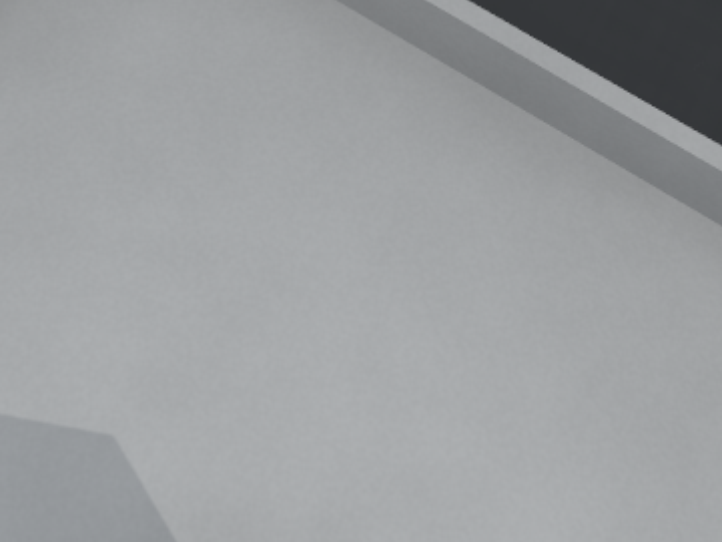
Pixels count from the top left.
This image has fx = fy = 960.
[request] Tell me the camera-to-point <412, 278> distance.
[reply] About 134 millimeters.
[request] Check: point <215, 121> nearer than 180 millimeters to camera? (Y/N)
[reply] Y.
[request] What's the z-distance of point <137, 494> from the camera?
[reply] About 118 millimeters.
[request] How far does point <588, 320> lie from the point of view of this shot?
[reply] About 136 millimeters.
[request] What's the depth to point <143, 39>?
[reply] About 140 millimeters.
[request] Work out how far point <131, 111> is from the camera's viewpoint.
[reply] About 135 millimeters.
